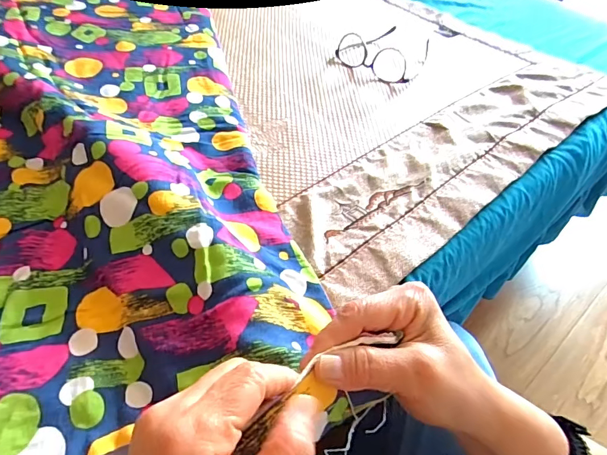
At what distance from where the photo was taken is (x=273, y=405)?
0.659 ft

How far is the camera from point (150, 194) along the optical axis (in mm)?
340

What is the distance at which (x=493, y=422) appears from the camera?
0.760 ft

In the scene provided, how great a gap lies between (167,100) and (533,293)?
103.6 centimetres

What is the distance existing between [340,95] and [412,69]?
6.06 inches

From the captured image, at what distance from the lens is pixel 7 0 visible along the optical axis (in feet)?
2.10

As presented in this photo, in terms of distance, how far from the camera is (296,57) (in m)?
0.67

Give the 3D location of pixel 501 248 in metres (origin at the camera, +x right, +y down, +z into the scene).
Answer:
(0.235, 0.025, 0.486)

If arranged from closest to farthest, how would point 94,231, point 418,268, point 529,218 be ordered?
1. point 94,231
2. point 418,268
3. point 529,218

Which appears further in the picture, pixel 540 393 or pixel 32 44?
pixel 540 393

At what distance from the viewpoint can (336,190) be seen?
44.6cm

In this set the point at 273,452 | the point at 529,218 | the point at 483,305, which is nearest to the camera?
the point at 273,452

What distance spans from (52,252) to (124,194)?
8.0 cm

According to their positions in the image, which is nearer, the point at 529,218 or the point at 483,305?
the point at 529,218

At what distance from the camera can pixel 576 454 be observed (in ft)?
0.83

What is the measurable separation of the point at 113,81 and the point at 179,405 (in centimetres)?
48.5

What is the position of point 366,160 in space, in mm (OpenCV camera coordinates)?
(77, -81, 495)

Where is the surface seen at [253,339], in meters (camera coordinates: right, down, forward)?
(-0.032, 0.072, 0.263)

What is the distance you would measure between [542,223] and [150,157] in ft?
1.63

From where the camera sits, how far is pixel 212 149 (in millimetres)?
464

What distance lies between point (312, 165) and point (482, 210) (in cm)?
19.6

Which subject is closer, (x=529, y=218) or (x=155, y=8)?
(x=529, y=218)

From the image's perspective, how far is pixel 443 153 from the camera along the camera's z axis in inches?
19.60
